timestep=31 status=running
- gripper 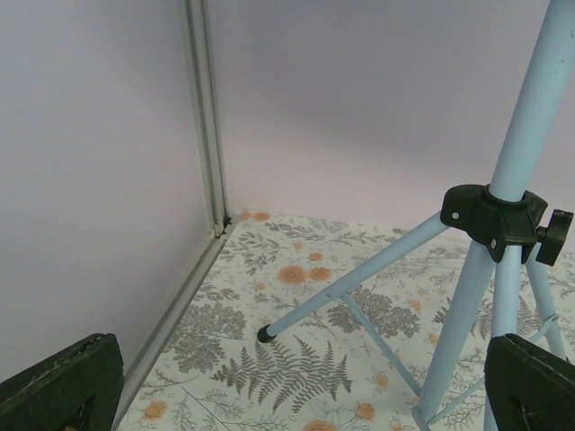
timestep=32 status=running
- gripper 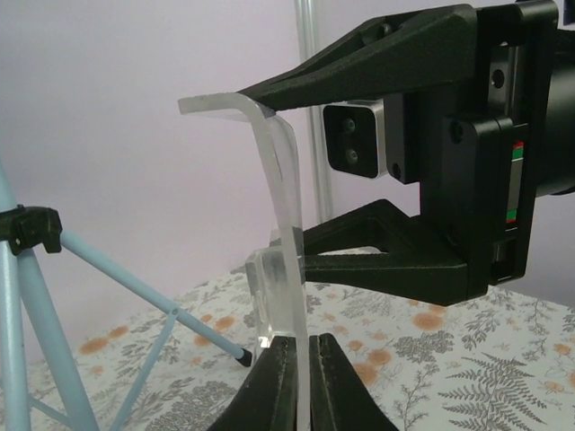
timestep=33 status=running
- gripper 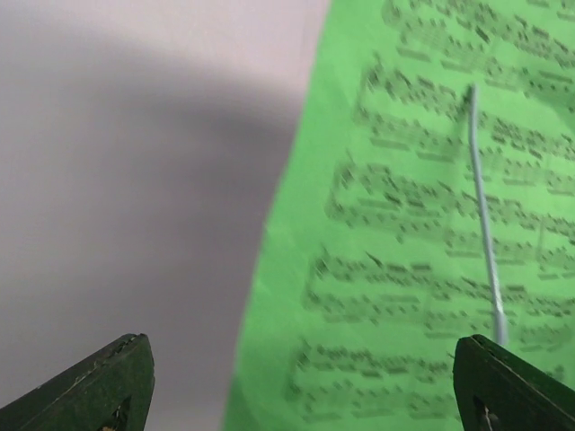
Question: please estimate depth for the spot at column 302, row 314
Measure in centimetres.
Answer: Approx. 16.5 cm

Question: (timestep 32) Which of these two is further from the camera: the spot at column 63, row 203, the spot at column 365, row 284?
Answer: The spot at column 63, row 203

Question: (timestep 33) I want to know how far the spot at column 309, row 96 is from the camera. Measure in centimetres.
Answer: Approx. 14.6 cm

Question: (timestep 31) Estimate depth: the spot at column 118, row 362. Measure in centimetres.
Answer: Approx. 9.5 cm

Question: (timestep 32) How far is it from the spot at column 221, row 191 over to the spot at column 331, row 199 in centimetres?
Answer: Approx. 28.4 cm

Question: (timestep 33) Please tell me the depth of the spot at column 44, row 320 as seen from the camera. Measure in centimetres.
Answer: Approx. 46.7 cm

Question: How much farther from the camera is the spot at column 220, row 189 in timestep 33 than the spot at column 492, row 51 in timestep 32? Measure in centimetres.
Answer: 41.0 cm

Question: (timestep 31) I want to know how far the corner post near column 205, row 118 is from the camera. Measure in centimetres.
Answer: Approx. 61.2 cm

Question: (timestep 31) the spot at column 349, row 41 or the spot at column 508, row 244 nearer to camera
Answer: The spot at column 508, row 244

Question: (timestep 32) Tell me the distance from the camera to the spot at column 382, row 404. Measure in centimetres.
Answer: Approx. 42.7 cm

